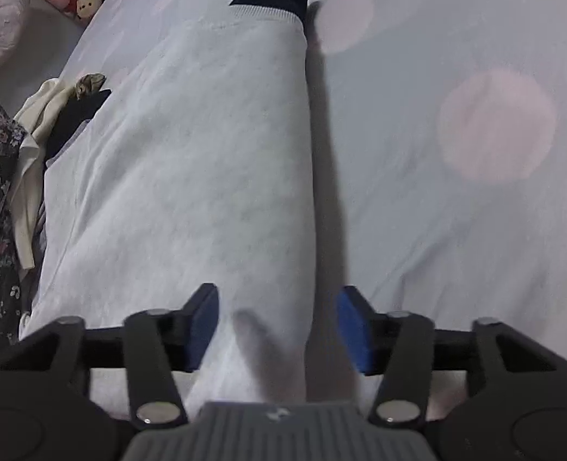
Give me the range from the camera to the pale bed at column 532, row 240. 14.7 cm.
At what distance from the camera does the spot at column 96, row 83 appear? Looks like 61.8 cm.
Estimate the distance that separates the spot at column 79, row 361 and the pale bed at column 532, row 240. roughly 16.5 cm
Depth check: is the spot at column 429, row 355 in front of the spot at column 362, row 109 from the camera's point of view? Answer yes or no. yes
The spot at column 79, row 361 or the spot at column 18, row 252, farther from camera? Probably the spot at column 18, row 252.
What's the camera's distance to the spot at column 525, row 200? Around 15.4 cm.
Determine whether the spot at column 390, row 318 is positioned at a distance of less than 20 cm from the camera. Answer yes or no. yes
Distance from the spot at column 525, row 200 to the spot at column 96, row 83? ~68.1 cm
